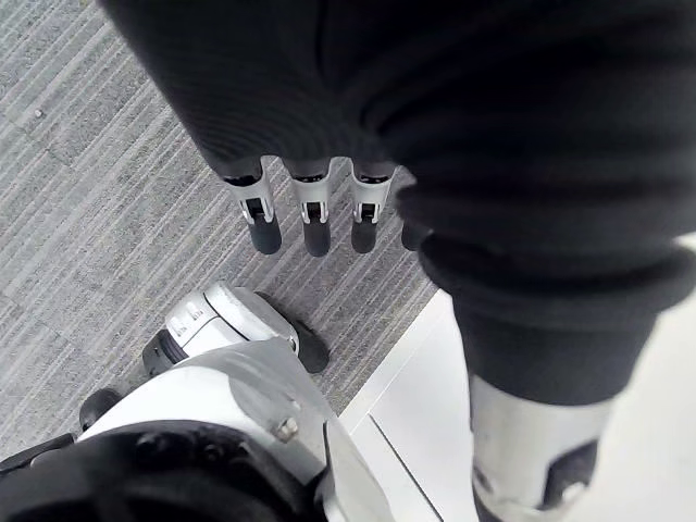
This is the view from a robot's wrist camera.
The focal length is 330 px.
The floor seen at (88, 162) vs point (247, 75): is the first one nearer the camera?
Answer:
no
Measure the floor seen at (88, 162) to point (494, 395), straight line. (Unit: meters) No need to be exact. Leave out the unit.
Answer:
0.64
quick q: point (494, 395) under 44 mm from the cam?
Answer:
no
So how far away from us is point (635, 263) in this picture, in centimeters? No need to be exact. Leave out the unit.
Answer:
6
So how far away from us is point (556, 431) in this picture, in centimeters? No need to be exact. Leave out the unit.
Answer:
7
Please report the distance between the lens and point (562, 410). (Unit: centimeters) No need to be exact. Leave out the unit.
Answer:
7
